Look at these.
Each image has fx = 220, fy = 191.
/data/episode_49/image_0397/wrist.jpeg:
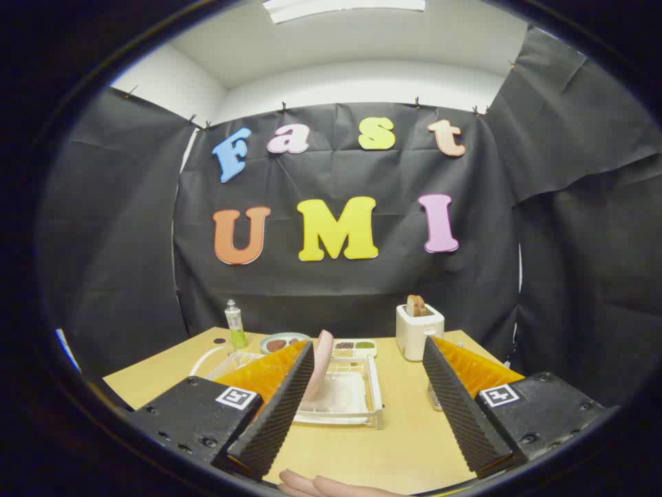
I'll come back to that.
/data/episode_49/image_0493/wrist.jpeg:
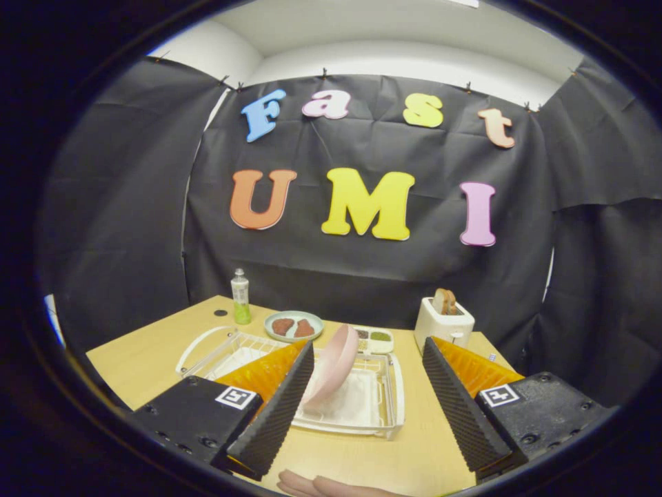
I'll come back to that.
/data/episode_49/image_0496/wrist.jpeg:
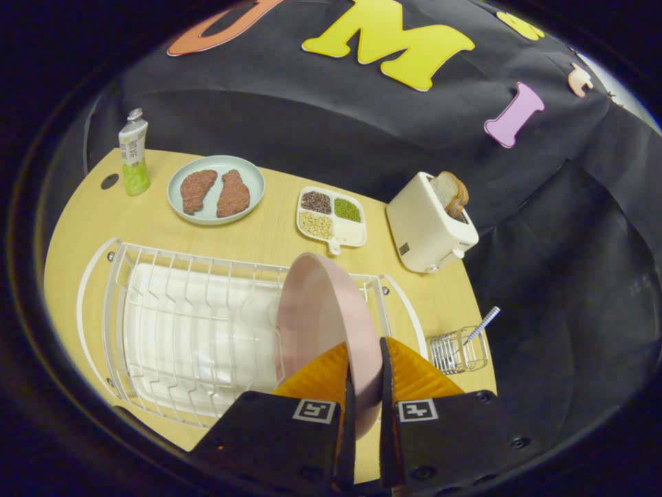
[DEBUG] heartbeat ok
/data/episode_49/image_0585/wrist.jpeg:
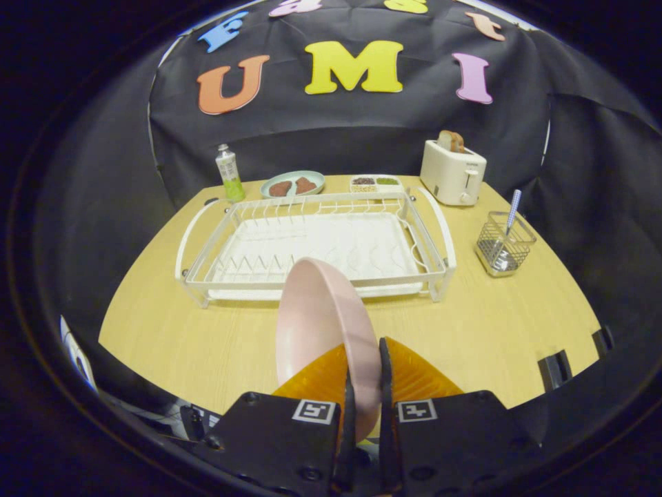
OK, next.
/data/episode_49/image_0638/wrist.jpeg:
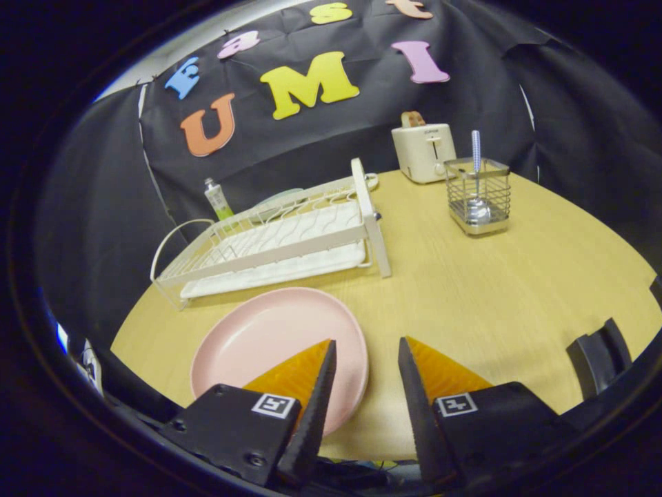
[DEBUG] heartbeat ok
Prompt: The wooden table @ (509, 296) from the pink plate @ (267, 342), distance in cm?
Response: Around 25.3 centimetres.

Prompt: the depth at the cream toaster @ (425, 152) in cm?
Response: Depth: 42.6 centimetres.

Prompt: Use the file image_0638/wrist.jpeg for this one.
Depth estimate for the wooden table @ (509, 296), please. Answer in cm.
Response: Around 15.7 centimetres.

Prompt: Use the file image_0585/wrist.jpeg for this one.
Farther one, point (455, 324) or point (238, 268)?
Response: Point (238, 268) is farther.

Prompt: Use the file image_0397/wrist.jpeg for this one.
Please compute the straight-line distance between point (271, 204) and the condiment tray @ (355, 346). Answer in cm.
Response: They're about 77.9 centimetres apart.

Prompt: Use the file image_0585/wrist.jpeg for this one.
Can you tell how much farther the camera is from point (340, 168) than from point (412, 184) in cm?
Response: Point (340, 168) is farther by 13.2 centimetres.

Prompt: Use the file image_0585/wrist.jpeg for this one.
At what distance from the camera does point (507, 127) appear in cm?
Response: Approximately 54.2 centimetres.

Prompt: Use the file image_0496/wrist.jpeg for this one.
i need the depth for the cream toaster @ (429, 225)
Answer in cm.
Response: 40.3 centimetres.

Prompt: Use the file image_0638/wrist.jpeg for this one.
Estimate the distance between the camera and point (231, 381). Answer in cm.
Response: Close to 17.3 centimetres.

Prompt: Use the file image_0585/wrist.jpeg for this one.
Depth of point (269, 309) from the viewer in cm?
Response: 32.5 centimetres, roughly.

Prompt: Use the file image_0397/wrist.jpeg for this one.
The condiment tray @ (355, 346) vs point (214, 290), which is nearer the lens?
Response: Looks like the condiment tray @ (355, 346).

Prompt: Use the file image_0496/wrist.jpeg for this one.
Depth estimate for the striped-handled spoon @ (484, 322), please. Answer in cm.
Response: About 29.7 centimetres from the camera.

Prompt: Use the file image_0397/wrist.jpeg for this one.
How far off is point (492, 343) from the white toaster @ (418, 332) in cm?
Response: Around 62.8 centimetres, point to point.

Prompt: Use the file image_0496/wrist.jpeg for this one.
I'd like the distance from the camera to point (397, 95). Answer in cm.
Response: Estimated at 39.1 centimetres.

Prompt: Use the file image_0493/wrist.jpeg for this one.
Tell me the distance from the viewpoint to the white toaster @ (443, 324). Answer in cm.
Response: 47.8 centimetres from the camera.

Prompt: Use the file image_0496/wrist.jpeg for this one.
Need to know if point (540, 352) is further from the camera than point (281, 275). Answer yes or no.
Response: yes

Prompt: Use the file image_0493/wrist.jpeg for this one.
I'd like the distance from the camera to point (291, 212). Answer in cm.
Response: About 88.4 centimetres.

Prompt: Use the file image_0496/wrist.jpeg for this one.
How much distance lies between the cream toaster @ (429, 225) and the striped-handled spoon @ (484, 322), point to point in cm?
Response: Close to 23.9 centimetres.

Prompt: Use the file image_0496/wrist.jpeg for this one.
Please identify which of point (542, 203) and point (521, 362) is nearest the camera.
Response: Point (521, 362) is nearer the lens.

